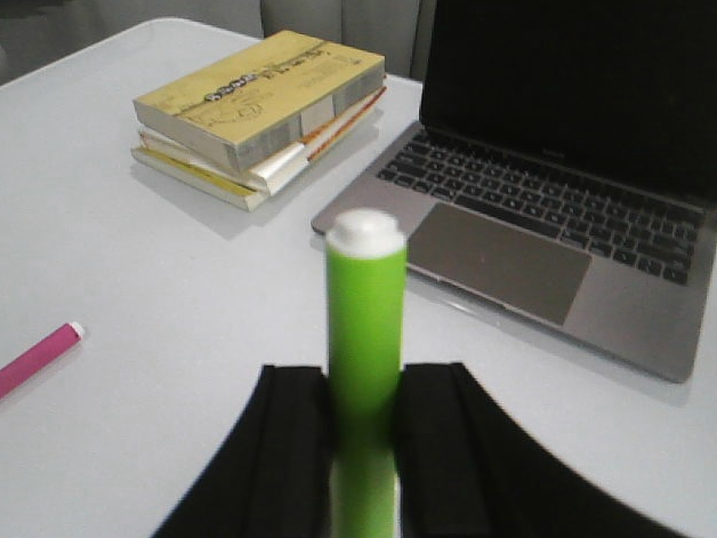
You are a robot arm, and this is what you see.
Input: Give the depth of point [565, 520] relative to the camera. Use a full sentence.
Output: The camera depth at point [565, 520] is 7.1 cm.
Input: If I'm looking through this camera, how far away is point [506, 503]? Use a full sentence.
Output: Point [506, 503] appears at a camera distance of 7.4 cm.
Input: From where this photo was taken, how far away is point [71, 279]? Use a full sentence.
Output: The camera is separated from point [71, 279] by 45.1 cm.
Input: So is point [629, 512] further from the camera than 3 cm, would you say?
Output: yes
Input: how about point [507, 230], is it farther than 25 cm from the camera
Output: yes
